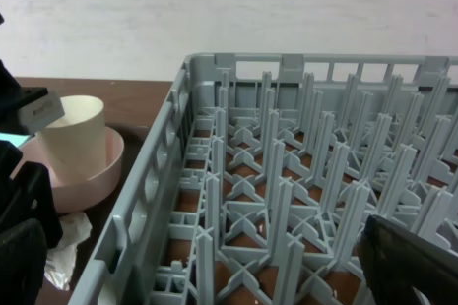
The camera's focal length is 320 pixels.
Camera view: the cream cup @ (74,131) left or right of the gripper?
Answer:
left
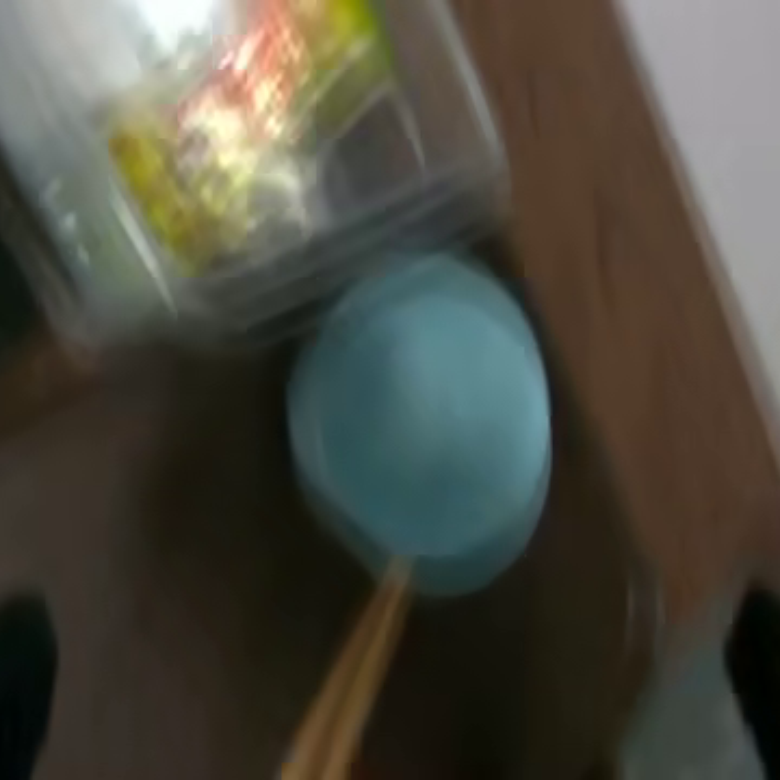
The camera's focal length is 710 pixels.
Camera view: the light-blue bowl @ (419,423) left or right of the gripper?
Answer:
right
